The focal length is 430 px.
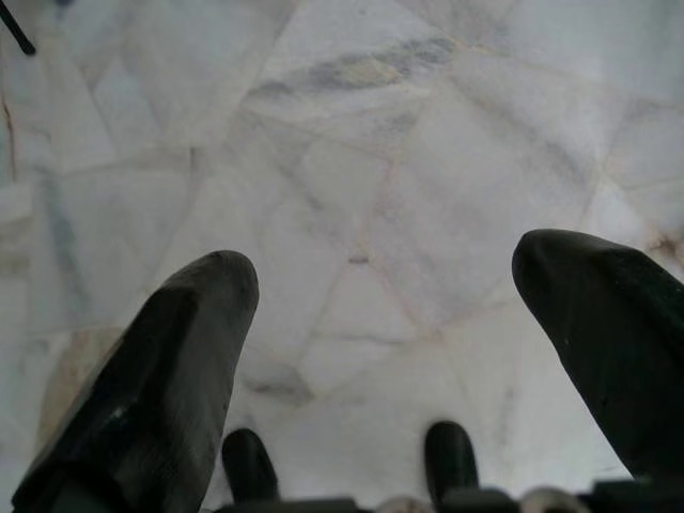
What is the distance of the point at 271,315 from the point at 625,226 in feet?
1.835

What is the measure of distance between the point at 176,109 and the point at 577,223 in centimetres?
74.4

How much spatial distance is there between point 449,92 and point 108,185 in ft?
2.172

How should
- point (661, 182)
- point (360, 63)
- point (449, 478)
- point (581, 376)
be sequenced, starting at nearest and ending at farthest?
point (581, 376) < point (449, 478) < point (661, 182) < point (360, 63)

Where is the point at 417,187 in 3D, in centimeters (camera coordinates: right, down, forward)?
(12.3, -10.3, 71.5)

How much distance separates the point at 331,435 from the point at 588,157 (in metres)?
0.582

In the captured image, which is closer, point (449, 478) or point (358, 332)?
point (449, 478)

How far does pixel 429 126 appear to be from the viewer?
737mm

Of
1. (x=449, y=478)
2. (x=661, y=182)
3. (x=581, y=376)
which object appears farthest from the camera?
(x=661, y=182)

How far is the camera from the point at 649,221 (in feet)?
2.113

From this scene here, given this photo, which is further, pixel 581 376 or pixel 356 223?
pixel 356 223

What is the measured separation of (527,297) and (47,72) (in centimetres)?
112.6

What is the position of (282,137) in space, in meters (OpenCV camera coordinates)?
(-0.109, -0.205, 0.789)

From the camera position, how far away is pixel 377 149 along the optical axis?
0.744 meters

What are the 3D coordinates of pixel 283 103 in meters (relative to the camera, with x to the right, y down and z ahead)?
(-0.109, -0.273, 0.806)

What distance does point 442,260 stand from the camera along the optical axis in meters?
0.678

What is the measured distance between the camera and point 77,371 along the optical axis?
0.787 metres

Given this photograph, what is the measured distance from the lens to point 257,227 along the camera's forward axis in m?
0.755

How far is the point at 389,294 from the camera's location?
2.229 feet

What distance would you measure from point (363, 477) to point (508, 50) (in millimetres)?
725

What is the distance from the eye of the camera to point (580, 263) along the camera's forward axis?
3.06 inches

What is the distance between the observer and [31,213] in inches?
33.96
